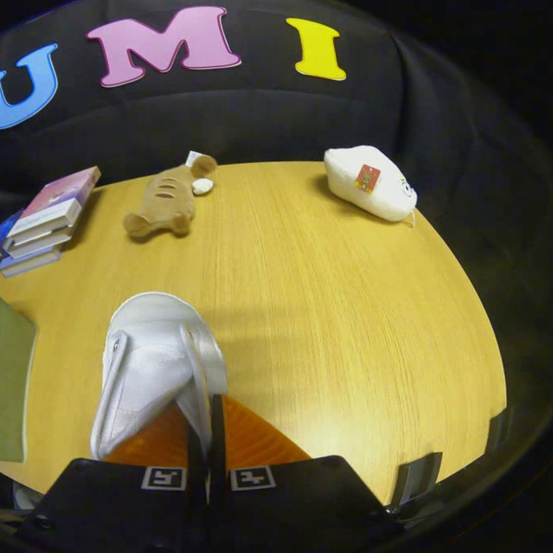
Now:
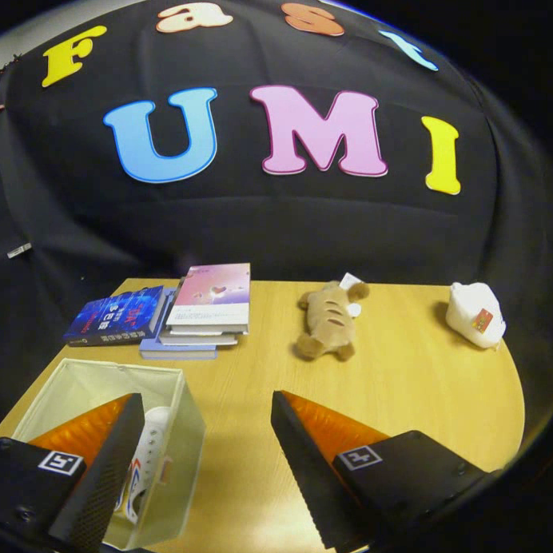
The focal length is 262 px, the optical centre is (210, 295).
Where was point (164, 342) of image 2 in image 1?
[14, 256]
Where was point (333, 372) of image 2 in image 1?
[168, 251]
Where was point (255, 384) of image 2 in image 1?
[86, 277]
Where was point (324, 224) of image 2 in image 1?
[173, 115]
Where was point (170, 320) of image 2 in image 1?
[12, 233]
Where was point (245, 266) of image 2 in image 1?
[90, 170]
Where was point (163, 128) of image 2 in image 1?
[12, 85]
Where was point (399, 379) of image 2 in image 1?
[252, 251]
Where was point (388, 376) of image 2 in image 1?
[237, 249]
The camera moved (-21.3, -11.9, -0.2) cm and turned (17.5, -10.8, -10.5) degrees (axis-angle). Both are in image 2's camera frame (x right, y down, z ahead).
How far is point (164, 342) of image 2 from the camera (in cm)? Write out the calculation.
Same point in image 1: (14, 256)
Lens distortion: too large to triangulate
Depth ~ 51.1 cm
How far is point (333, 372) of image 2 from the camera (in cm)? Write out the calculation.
Same point in image 1: (168, 251)
Lens distortion: too large to triangulate
Depth ~ 42.9 cm
